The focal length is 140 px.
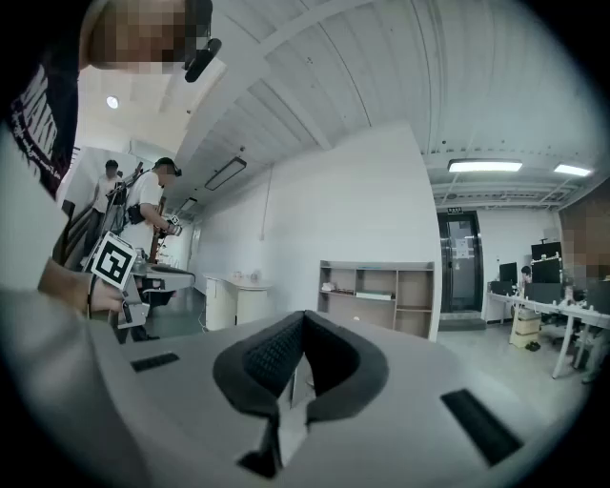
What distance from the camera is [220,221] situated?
9.230ft

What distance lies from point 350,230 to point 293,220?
0.69 m

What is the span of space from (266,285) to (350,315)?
33.45 inches

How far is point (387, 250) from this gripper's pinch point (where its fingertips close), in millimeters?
1156

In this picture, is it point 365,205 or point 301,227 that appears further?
point 301,227

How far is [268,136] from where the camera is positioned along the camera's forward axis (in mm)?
1605

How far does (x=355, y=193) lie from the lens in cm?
128.0

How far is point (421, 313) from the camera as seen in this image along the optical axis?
2.696 feet

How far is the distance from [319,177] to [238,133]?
4.078ft

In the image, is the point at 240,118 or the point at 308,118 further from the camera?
the point at 240,118

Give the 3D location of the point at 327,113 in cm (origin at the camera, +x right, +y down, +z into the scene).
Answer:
(24.6, -139.0, 123.5)

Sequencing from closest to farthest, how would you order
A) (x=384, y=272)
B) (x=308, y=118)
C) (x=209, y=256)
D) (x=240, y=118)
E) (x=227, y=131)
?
(x=384, y=272)
(x=308, y=118)
(x=240, y=118)
(x=227, y=131)
(x=209, y=256)

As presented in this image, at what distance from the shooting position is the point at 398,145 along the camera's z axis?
109.9 cm

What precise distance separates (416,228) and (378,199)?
1.297ft

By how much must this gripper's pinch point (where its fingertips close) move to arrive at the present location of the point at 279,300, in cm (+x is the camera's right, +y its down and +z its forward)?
(-27.5, 61.0, 143.9)

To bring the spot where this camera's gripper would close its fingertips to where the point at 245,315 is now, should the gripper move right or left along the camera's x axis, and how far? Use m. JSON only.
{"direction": "left", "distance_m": 0.542}

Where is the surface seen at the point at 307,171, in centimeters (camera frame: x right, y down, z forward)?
(3.4, -89.1, 168.4)

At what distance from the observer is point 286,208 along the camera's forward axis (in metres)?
1.76

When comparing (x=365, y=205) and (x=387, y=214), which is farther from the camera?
(x=365, y=205)

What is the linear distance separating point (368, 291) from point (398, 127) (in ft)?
5.54

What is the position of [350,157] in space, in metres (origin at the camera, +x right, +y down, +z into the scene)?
(0.492, -0.914, 1.380)

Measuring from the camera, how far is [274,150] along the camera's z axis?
183.8cm

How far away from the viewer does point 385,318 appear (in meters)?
0.96

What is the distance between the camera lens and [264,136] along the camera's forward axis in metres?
1.60

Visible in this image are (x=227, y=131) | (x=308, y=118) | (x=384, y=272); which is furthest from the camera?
(x=227, y=131)

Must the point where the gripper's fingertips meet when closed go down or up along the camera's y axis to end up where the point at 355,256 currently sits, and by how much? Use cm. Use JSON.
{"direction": "down", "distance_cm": 7.3}

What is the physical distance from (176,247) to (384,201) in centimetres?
655.2
